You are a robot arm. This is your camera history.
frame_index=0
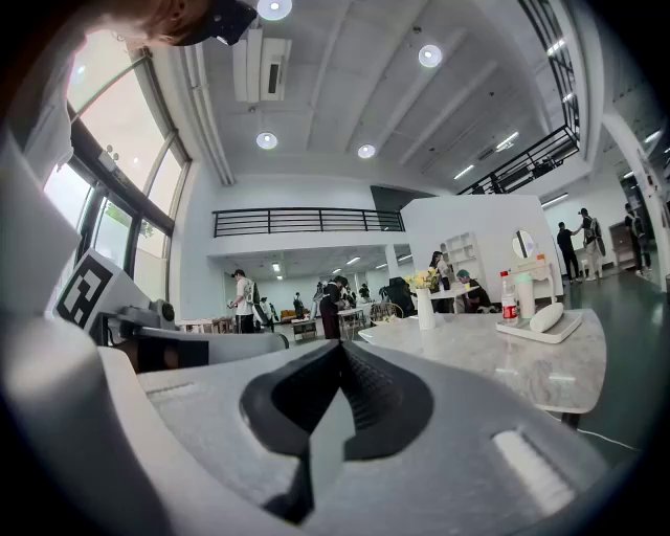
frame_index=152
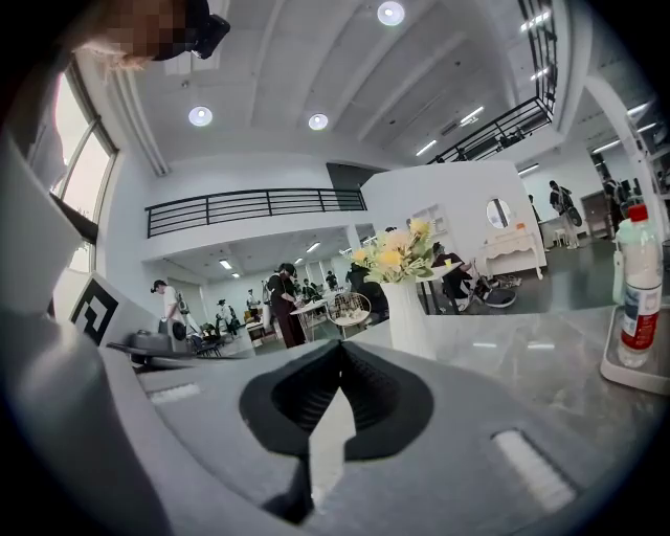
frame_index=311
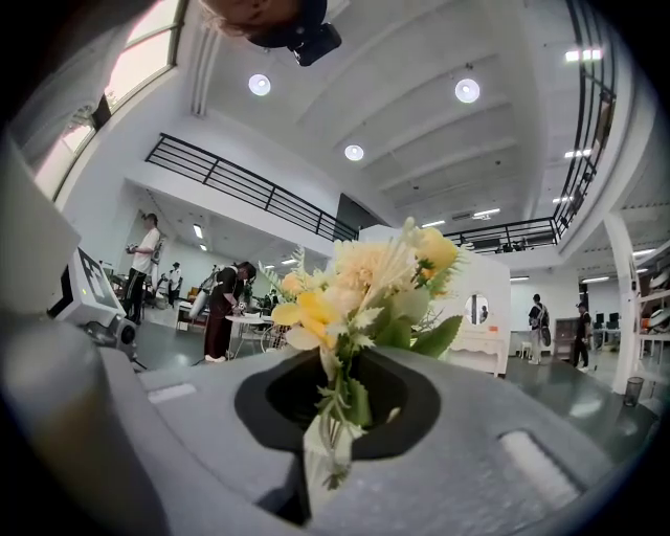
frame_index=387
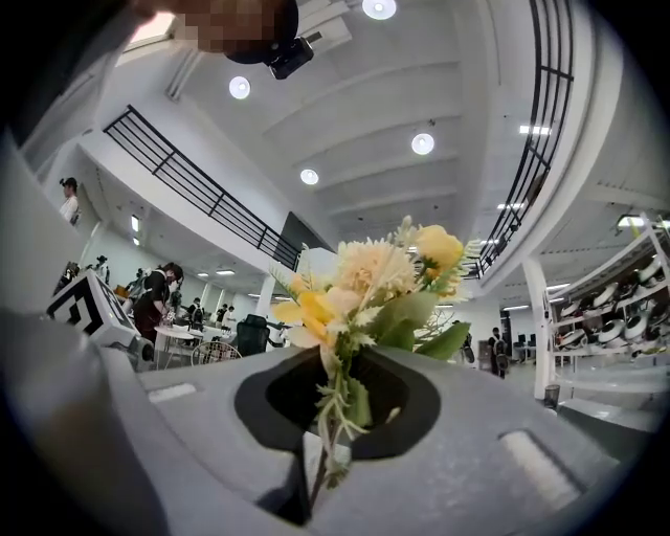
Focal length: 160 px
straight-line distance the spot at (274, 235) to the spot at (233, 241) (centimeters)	148
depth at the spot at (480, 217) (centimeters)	475
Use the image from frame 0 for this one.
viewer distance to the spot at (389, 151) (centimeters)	544
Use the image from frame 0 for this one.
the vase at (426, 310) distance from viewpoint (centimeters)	80
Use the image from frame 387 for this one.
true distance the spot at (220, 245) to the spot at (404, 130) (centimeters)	554
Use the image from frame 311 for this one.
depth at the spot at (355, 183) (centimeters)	549
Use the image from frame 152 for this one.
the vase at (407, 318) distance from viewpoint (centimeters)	30
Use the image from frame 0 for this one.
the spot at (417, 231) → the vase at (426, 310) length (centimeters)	458
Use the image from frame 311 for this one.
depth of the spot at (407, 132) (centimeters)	380
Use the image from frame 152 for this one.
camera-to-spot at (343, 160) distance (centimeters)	507
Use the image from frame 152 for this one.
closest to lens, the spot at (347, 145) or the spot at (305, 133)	spot at (305, 133)
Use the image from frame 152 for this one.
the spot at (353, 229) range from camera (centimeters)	449
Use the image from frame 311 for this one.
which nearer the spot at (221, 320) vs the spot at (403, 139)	spot at (221, 320)
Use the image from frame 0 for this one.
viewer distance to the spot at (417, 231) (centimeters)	469
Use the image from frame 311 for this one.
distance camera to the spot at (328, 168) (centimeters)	476
